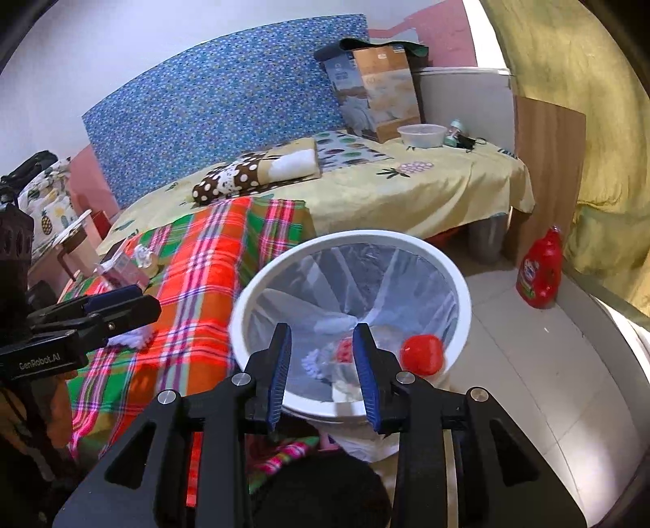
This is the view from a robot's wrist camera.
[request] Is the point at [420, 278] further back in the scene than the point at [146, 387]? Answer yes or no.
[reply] Yes.
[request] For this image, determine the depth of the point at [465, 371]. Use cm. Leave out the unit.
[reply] 59.7
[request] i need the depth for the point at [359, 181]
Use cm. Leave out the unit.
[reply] 68.5
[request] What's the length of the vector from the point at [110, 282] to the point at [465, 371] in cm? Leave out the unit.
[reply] 86.5
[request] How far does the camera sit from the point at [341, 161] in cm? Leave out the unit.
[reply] 90.7
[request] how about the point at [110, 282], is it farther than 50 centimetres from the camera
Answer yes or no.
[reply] No.
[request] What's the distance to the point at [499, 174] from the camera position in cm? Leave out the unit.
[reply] 59.3
